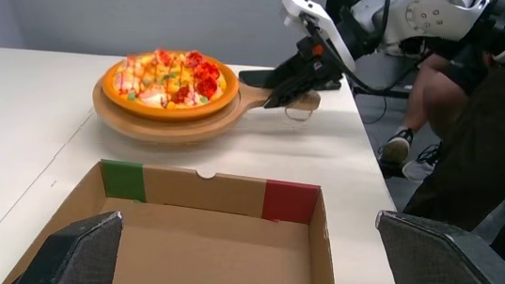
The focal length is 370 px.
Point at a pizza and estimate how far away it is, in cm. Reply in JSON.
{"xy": [162, 79], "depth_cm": 45.0}
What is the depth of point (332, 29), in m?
0.384
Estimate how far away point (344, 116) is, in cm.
54.1
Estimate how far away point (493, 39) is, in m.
0.347
